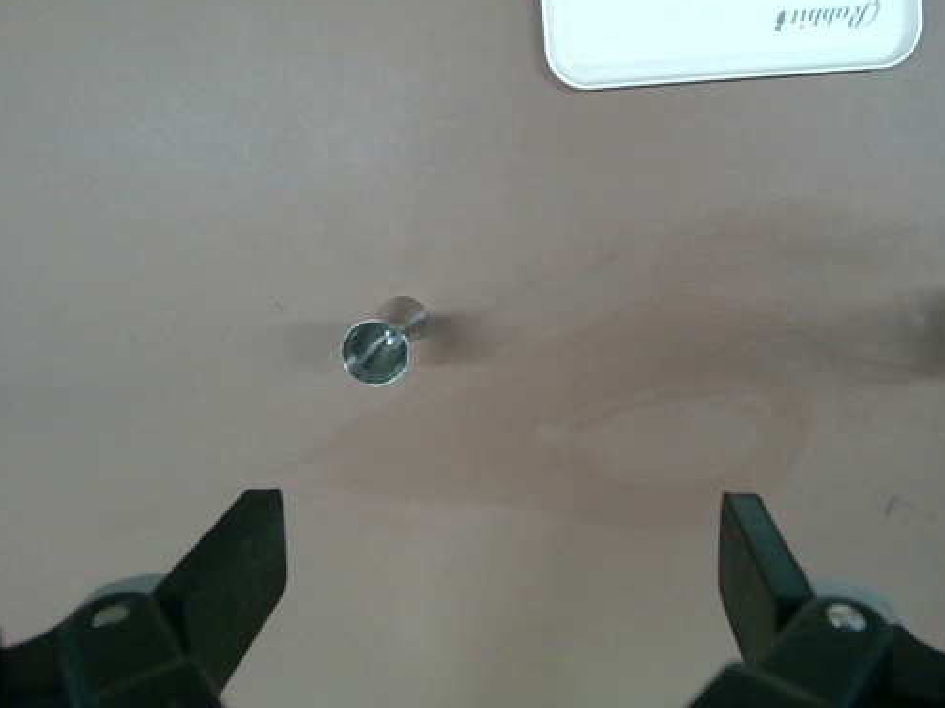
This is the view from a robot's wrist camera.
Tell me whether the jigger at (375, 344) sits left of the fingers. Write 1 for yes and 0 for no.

1

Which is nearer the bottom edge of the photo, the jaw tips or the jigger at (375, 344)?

the jaw tips

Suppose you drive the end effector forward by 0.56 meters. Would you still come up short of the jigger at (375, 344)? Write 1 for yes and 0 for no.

0

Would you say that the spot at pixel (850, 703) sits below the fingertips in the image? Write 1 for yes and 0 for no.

1

